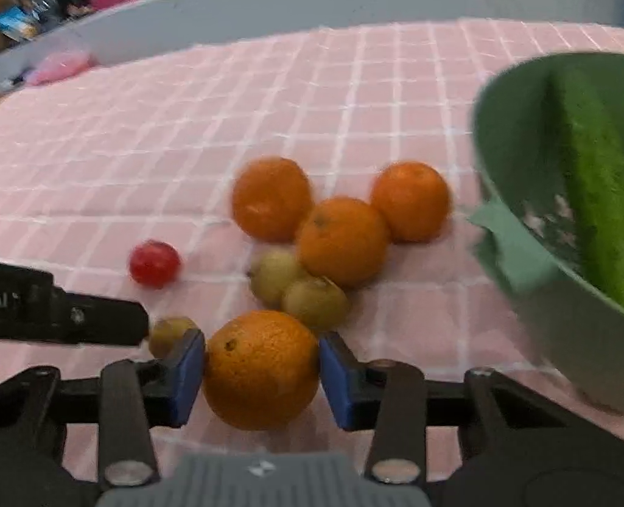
Question: What distance is there between the cucumber @ (602, 201) and the green bowl @ (551, 310)? Report lengths in millimetres. No need to be exact. Say it as you would aloud.
Answer: Seventy-four millimetres

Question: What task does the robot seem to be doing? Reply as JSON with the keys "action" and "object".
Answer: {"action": "picking up", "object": "orange fruit"}

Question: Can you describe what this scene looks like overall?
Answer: A black gripper with blue pads is closed around an orange fruit above a table with a pink and white checked cloth. More orange fruits, some small greenish-brown ones and a small round red item lie on the cloth. A green container with a long green vegetable inside stands on the right.

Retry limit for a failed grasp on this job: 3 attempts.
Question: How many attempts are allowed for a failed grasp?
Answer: The limit is 3 attempts.

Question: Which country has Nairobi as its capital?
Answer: Kenya

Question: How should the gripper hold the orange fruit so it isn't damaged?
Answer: Gently, with a light, even squeeze

